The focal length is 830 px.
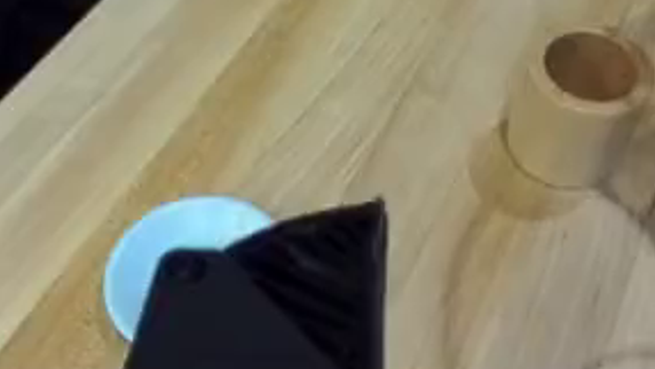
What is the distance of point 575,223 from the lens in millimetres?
391

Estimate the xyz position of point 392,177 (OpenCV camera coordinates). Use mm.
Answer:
(32, -3, 407)

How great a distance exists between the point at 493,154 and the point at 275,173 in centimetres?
10.9

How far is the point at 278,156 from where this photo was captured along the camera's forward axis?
414 mm

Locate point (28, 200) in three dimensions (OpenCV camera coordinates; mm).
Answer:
(-138, 7, 401)

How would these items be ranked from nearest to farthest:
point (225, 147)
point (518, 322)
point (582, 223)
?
1. point (518, 322)
2. point (582, 223)
3. point (225, 147)

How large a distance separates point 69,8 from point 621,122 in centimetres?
103.7

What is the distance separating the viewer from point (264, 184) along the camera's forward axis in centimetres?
40.5

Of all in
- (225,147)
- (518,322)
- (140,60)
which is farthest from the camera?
(140,60)

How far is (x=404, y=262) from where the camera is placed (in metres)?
0.379

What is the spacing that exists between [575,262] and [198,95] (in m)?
0.208

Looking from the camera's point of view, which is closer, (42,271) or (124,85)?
(42,271)

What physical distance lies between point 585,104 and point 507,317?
0.328 feet

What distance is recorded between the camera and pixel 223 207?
0.384 metres

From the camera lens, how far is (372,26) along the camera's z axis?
0.467m

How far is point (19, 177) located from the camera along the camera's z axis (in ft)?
1.336

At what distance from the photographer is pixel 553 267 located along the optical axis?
0.378 metres

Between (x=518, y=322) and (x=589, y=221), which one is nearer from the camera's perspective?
(x=518, y=322)

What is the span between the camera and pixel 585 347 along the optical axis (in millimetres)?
355

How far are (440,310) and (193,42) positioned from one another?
20.3 centimetres

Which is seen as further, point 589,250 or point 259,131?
point 259,131

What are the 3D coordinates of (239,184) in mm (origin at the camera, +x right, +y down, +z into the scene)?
(-42, 0, 405)

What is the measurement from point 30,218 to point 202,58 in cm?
12.3
